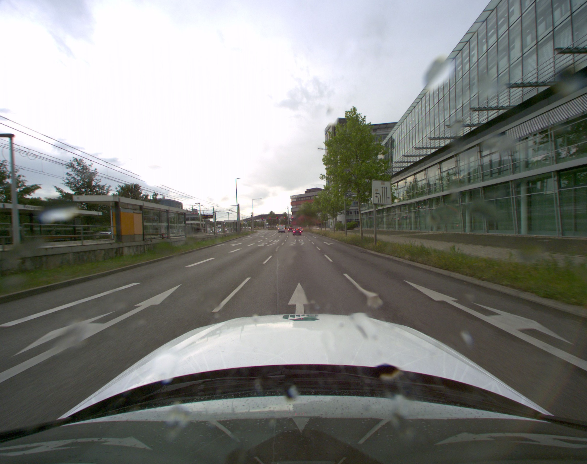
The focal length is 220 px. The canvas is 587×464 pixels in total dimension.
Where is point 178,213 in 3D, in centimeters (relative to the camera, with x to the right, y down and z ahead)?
(-1193, -174, 2196)

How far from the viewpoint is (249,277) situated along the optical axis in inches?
286

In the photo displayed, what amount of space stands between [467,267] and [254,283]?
6.39 meters

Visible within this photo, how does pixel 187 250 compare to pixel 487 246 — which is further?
pixel 187 250

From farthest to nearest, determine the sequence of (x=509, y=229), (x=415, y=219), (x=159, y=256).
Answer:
1. (x=415, y=219)
2. (x=509, y=229)
3. (x=159, y=256)

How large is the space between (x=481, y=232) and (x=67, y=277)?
1048 inches

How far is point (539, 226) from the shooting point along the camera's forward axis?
15.6m

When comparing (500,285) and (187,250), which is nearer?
(500,285)

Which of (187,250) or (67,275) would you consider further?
(187,250)

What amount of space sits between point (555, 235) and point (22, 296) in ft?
79.3

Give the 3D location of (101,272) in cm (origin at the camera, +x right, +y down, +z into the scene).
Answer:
(-707, 149, 793)

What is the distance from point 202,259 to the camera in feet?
39.1

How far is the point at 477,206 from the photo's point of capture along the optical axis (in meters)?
20.8

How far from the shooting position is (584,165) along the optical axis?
1186 cm

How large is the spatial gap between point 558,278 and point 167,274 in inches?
427

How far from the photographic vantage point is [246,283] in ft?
21.0

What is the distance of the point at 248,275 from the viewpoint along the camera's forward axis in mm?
7555

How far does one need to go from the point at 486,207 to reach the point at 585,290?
18.3 meters

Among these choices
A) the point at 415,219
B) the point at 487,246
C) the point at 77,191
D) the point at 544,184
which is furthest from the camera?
the point at 77,191

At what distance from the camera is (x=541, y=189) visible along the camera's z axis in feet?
50.9

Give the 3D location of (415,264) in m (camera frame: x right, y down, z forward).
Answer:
(4.79, 1.35, 8.88)

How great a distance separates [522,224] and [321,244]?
1520 cm

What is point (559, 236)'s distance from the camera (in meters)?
13.2
